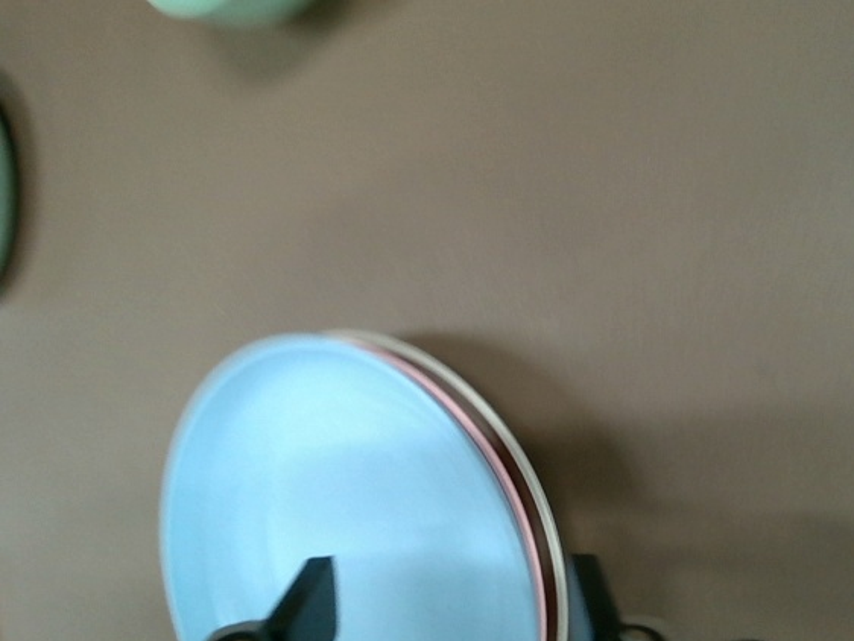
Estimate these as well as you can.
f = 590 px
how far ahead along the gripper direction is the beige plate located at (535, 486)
Roughly 5.4 centimetres.
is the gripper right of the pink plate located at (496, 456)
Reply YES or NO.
NO.
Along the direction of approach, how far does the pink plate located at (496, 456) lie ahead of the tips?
Roughly 4.7 centimetres.
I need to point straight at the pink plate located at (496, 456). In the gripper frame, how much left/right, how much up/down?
1.3 centimetres right, 2.3 centimetres up.
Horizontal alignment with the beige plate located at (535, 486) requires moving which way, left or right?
Right.
